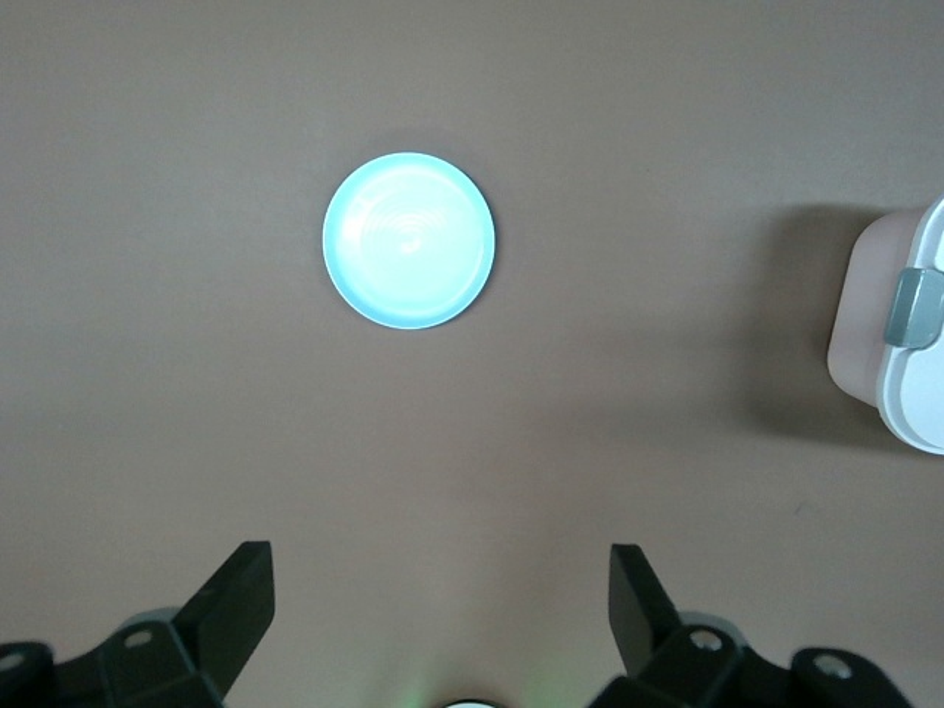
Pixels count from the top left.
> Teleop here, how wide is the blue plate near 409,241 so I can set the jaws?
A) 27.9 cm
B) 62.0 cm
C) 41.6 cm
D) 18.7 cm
D
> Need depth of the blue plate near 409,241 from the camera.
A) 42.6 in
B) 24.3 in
B
